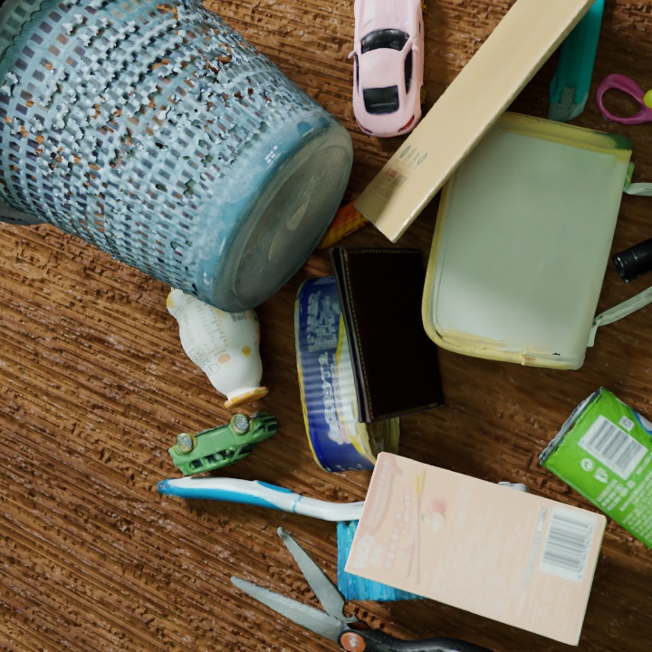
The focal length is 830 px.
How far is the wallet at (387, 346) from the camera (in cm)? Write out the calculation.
Endpoints: (371, 247), (401, 416)
Physical span ≈ 12.2 cm
Apparent span = √((401 − 371)² + (416 − 247)²) = 172 px
Distance from the camera = focal length × physical span ÷ apparent span = 830 × 12.2 ÷ 172 = 58.9 cm
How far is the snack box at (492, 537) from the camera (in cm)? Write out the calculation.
Endpoints: (361, 514), (593, 582)
Physical span ≈ 16.0 cm
Apparent span = √((593 − 361)² + (582 − 514)²) = 242 px
Distance from the camera = focal length × physical span ÷ apparent span = 830 × 16.0 ÷ 242 = 54.9 cm
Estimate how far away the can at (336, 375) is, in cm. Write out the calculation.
Endpoints: (296, 295), (373, 465)
Physical span ≈ 13.8 cm
Apparent span = √((373 − 296)² + (465 − 295)²) = 187 px
Distance from the camera = focal length × physical span ÷ apparent span = 830 × 13.8 ÷ 187 = 61.3 cm
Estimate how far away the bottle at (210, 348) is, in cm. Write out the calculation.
Endpoints: (180, 289), (226, 407)
Physical span ≈ 9.9 cm
Apparent span = √((226 − 180)² + (407 − 289)²) = 127 px
Distance from the camera = focal length × physical span ÷ apparent span = 830 × 9.9 ÷ 127 = 64.7 cm
